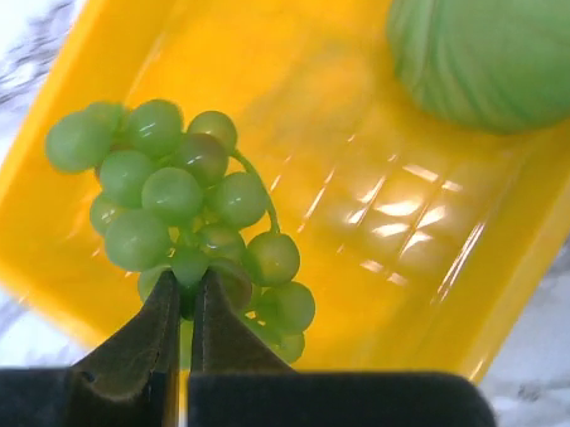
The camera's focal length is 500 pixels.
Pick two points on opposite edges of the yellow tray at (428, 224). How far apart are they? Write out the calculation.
Real size ~ 24.4 cm
Opposite edges: (73, 30), (542, 274)
Apparent size = sqrt((542 - 73)**2 + (274 - 30)**2) = 529 px
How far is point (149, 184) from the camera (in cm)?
14.6
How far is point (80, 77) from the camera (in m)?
0.264
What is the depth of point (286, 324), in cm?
15.5
